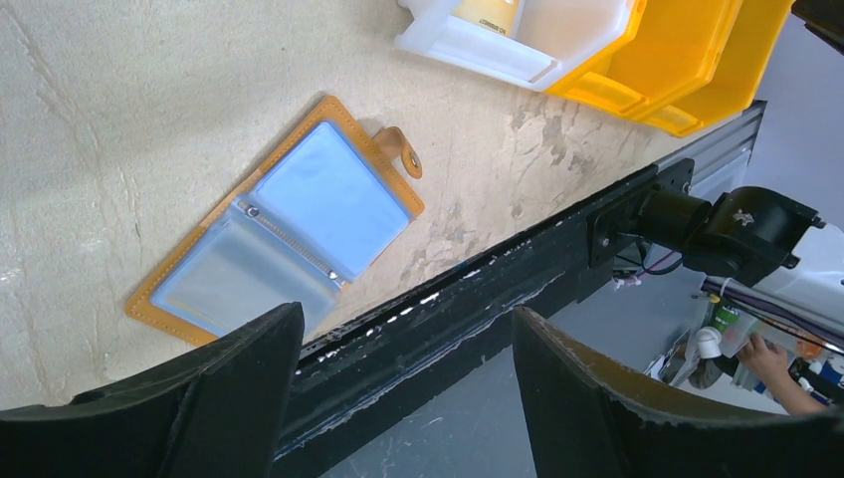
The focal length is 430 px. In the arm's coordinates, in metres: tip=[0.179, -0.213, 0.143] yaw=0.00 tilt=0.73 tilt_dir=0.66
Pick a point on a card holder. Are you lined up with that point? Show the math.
Card holder: at (286, 243)
Spot straight below the gripper: (284, 211)
Offset right in the picture ≈ -0.001 m
Offset up in the picture ≈ -0.020 m
Picture right, in the arm's axes = (cos(yaw), sin(yaw)) = (cos(0.00), sin(0.00)) = (1.000, 0.000)
Picture up, in the arm's axes = (-sin(yaw), cos(yaw)) = (0.000, 1.000)
Move = offset right * picture right + offset up * picture up = -0.001 * (1.000, 0.000) + (-0.020) * (0.000, 1.000) = (-0.001, -0.020) m
New position = tip + move = (0.179, -0.213) + (-0.001, -0.020) = (0.178, -0.233) m
Distance to move = sqrt((-0.001)^2 + (-0.020)^2) = 0.02002 m
Lined up (within 0.02 m)? 0.02002 >= 0.02, so no
